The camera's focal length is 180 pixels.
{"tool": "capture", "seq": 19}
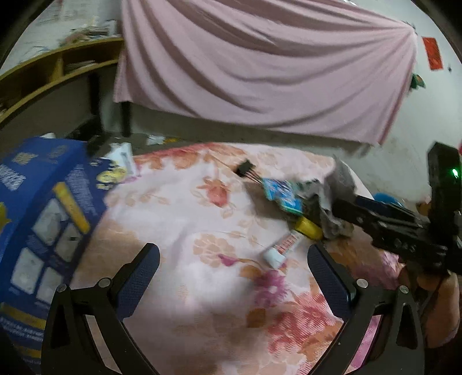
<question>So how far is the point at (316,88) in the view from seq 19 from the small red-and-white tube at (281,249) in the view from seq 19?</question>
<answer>99.7 centimetres</answer>
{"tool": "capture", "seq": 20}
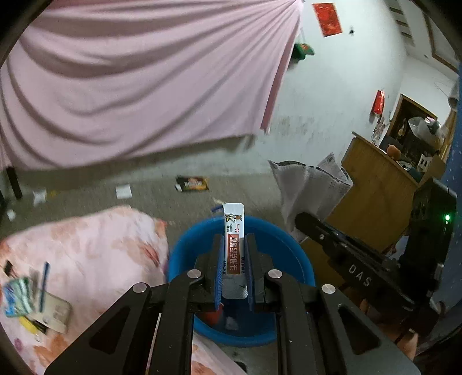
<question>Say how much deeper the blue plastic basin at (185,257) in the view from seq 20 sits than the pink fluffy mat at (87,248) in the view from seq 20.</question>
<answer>11.9 centimetres</answer>
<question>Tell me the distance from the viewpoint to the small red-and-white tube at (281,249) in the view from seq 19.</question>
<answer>14.7 centimetres</answer>
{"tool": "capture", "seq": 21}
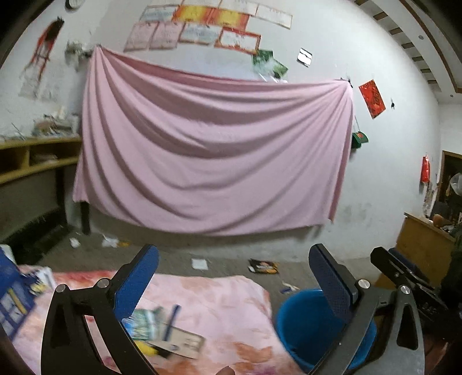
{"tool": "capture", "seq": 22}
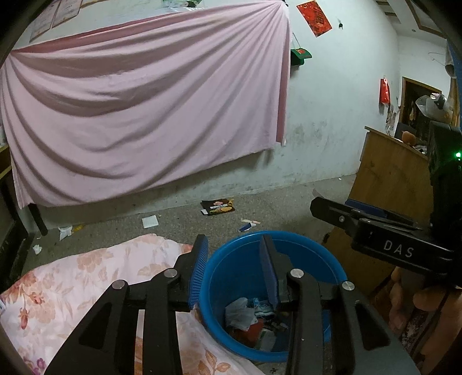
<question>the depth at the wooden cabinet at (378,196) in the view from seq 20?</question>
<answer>47.3 centimetres</answer>
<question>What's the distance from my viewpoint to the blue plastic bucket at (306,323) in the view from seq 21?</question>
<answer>39.7 centimetres</answer>
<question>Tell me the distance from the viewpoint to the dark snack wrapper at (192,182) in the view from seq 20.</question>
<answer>118.0 centimetres</answer>
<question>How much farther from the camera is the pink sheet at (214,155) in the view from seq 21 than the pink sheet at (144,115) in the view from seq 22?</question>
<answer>23.6 centimetres</answer>
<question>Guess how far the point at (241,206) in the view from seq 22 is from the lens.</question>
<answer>122.0 centimetres</answer>
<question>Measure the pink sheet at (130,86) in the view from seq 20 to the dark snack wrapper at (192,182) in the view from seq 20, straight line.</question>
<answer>73.9 centimetres</answer>
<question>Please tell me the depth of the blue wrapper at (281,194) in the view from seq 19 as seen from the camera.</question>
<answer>17.1 centimetres</answer>
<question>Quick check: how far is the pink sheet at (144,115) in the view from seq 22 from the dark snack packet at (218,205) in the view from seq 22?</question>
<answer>73.9 centimetres</answer>
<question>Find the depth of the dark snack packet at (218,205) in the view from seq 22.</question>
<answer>119.5 centimetres</answer>
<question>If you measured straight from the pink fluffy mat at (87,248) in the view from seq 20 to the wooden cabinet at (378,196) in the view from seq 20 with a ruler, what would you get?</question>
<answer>79.8 centimetres</answer>
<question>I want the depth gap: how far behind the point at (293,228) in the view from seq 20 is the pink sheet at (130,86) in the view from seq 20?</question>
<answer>44.6 centimetres</answer>
